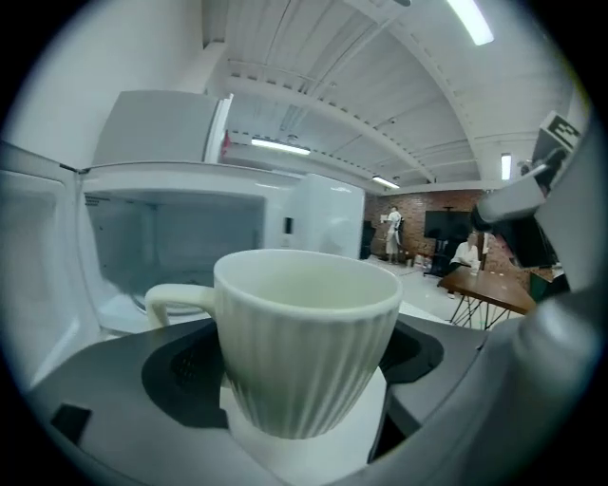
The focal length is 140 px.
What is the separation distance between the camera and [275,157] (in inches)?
132.87

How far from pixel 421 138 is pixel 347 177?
2448mm

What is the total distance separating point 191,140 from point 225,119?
0.166m

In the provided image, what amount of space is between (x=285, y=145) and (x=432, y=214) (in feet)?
12.966

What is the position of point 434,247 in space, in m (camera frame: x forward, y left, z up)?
(3.346, -3.822, -0.105)

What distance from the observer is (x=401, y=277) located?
290.0 cm

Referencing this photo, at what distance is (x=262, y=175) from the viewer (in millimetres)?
173

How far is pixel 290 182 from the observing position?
0.615ft

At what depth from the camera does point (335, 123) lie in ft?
7.279

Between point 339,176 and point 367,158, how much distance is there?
3.250 ft

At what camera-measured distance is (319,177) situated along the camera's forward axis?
0.170 metres

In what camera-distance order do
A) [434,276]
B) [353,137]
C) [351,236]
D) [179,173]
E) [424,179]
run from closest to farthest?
1. [179,173]
2. [351,236]
3. [353,137]
4. [434,276]
5. [424,179]

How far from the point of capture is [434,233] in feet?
9.771

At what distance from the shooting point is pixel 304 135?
2.718m

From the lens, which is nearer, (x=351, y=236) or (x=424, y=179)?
(x=351, y=236)

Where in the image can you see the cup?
(304, 352)

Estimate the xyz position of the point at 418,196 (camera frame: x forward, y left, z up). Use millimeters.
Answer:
(3762, -3670, 1530)

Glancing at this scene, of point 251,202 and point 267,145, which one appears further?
point 267,145
